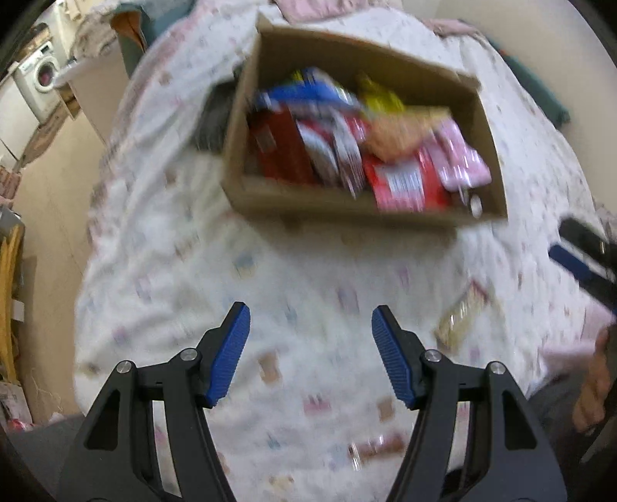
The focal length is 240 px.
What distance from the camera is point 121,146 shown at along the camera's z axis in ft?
0.752

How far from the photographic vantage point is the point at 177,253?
202mm

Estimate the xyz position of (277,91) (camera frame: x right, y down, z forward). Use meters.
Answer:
(-0.031, -0.145, 0.186)

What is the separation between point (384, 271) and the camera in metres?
0.233

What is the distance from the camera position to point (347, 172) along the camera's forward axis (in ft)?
0.612

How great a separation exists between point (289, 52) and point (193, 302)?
27.2 centimetres

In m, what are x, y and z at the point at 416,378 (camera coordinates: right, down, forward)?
(0.035, 0.043, 0.064)

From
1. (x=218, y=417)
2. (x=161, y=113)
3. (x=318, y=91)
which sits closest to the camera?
(x=218, y=417)

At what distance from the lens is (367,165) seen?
7.31 inches

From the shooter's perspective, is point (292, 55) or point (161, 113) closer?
point (292, 55)

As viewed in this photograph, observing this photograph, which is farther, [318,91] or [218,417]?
[318,91]

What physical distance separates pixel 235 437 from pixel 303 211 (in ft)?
0.695

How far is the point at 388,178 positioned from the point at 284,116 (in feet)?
0.342

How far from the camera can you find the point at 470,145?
0.237 meters

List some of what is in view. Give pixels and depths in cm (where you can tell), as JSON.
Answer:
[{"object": "pink crinkly pouch", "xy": [463, 158], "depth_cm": 19.0}, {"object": "white front-loading washing machine", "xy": [39, 81]}, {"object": "small reddish-brown wrapped bar", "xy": [376, 448]}, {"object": "red foil bag", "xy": [405, 185], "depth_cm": 16.7}, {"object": "blue-and-white packet", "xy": [309, 93], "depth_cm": 19.2}, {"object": "open rectangular box", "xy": [363, 205], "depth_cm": 17.1}]

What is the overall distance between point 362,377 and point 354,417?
1.56 inches

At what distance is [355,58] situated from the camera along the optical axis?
0.199 m

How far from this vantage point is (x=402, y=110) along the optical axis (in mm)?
221
